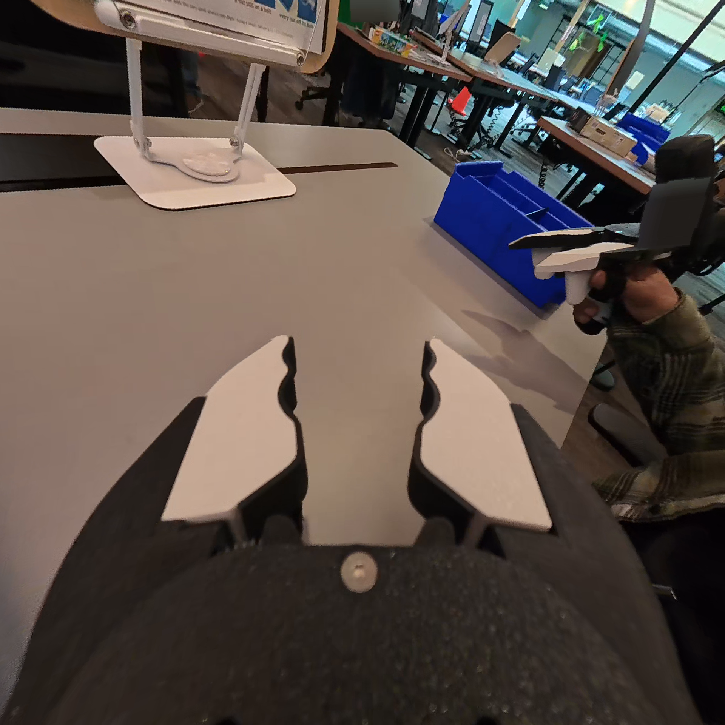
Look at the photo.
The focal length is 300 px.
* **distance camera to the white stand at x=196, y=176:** 415 millimetres
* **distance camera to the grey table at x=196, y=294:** 312 millimetres
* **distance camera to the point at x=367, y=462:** 268 millimetres
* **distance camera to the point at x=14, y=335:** 233 millimetres
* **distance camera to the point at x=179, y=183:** 402 millimetres
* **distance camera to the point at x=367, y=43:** 1805 millimetres
